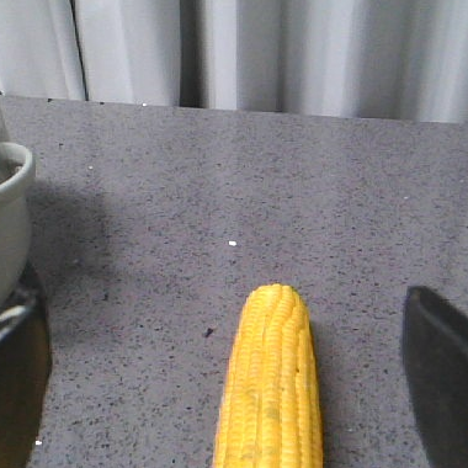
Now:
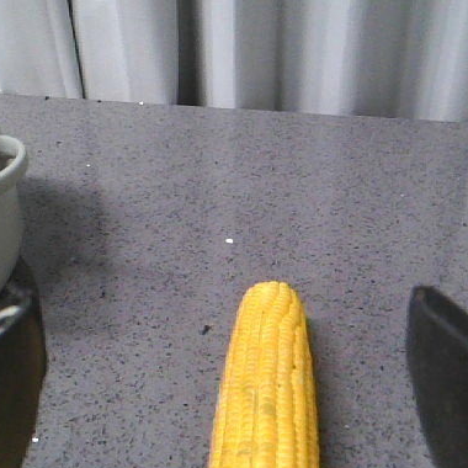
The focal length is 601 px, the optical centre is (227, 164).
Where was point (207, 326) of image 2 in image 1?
[210, 329]
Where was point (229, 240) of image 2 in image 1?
[232, 243]
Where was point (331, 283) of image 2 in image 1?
[335, 286]
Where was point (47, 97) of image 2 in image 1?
[50, 99]
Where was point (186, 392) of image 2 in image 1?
[189, 395]
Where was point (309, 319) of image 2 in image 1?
[313, 322]
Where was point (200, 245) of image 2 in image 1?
[202, 248]
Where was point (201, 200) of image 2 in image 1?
[204, 202]
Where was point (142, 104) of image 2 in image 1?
[145, 105]
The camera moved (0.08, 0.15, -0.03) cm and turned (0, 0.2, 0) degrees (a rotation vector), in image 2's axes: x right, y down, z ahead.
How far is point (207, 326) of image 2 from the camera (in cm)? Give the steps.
Same point in image 1: (210, 329)
Lens distortion: small
Without the rotation = (210, 329) rotated by (0, -0.2, 0) degrees = (208, 329)
Parallax in y = 329 - 326 = 3 px, too small to triangulate
Depth ~ 39.6 cm
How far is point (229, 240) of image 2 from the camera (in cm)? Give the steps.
Same point in image 1: (232, 243)
Lens distortion: small
Without the rotation = (232, 243) rotated by (0, -0.2, 0) degrees = (230, 243)
Parallax in y = 243 - 240 = 3 px, too small to triangulate
Depth ~ 47.8 cm
